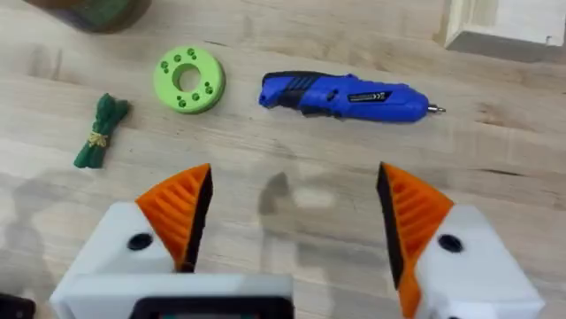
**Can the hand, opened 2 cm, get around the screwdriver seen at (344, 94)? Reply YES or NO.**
NO

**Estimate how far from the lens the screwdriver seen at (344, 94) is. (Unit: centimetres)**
Roughly 38.1 cm.

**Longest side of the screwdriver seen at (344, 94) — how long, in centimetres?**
About 20.1 cm, I think.

